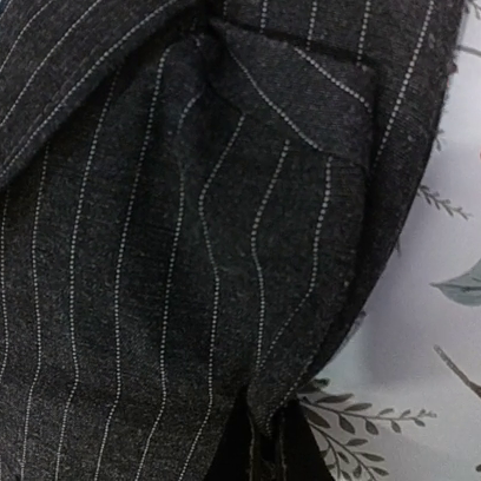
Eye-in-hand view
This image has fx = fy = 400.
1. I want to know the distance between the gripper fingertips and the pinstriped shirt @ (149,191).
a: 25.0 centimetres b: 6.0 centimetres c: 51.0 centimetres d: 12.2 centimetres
b: 6.0 centimetres
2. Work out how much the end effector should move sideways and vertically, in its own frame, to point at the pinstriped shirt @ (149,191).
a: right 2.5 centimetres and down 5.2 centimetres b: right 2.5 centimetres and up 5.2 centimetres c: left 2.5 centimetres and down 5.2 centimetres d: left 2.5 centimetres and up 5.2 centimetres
d: left 2.5 centimetres and up 5.2 centimetres
